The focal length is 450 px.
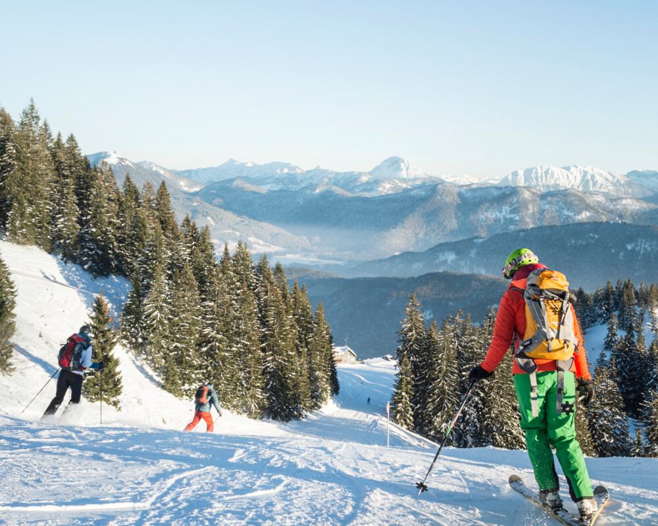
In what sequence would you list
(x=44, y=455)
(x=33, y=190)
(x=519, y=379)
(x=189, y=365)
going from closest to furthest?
1. (x=519, y=379)
2. (x=44, y=455)
3. (x=189, y=365)
4. (x=33, y=190)

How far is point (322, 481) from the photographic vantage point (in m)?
6.05

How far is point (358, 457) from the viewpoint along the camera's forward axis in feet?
25.4

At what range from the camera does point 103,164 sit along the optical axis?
5088cm

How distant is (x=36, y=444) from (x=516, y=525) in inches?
300

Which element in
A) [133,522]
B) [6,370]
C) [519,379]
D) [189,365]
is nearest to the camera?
[133,522]

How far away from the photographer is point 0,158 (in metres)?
39.1

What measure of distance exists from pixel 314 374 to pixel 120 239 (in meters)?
23.6

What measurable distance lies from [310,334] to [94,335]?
27586 millimetres

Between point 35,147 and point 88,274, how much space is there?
14.0m

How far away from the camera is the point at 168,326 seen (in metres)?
31.8

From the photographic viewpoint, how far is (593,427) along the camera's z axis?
35750mm

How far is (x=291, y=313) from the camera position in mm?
44688

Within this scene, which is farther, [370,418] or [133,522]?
[370,418]

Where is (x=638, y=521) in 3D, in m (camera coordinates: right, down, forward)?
(3.25, 2.72, 4.75)

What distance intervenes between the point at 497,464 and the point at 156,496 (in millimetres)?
5964

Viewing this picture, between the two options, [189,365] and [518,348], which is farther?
[189,365]

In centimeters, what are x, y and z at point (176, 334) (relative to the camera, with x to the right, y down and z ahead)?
(-1067, 500, 3173)

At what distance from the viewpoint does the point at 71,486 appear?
17.3 ft

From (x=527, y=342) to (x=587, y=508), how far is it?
5.61 ft

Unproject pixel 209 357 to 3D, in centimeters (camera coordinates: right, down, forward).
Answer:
(-883, 698, 3347)

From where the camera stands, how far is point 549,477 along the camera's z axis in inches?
197
